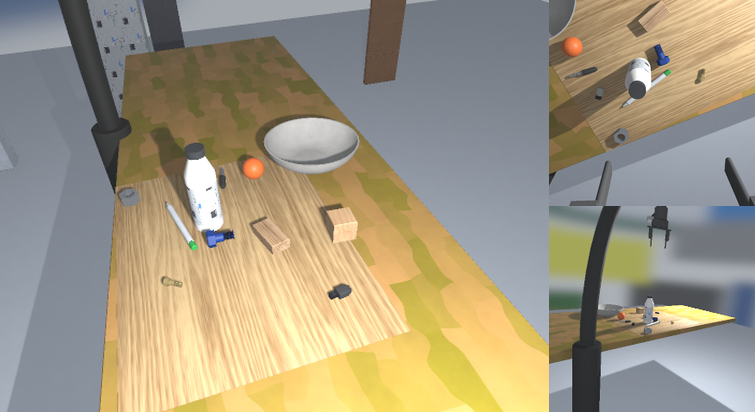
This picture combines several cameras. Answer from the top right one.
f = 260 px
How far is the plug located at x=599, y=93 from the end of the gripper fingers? 42 centimetres
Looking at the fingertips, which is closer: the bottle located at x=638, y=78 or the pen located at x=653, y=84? The bottle
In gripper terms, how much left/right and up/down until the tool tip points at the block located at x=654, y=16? Left by 0 centimetres and up by 7 centimetres
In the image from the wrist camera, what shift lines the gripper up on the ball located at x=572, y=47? Left by 17 centimetres and up by 1 centimetre
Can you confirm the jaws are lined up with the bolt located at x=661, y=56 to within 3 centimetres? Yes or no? Yes
